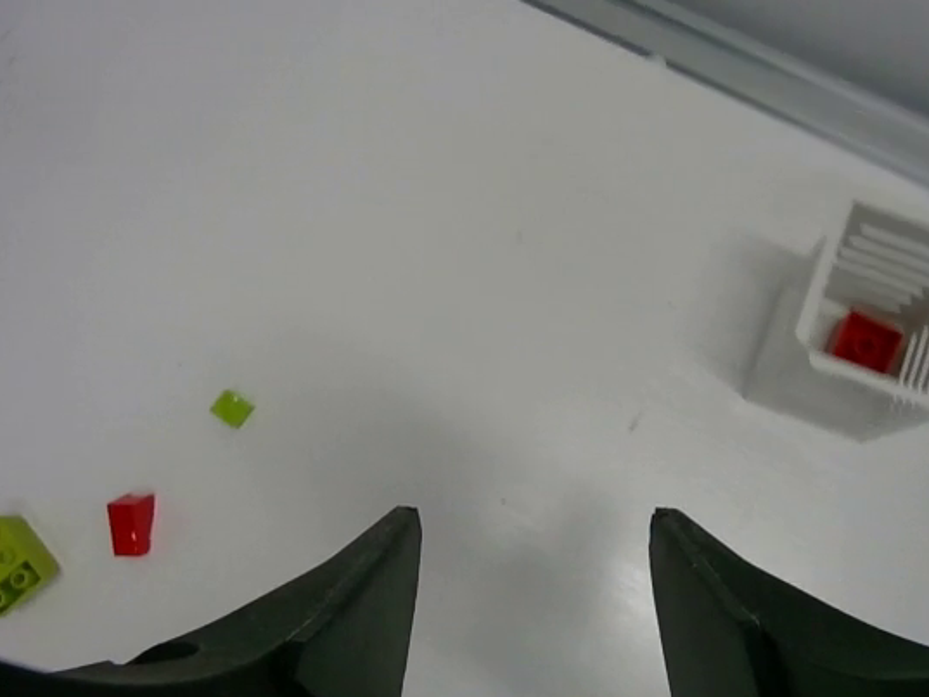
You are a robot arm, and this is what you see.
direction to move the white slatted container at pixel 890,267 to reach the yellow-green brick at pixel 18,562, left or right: left
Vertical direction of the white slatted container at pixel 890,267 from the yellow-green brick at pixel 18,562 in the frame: up
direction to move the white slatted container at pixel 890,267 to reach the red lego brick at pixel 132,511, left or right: left
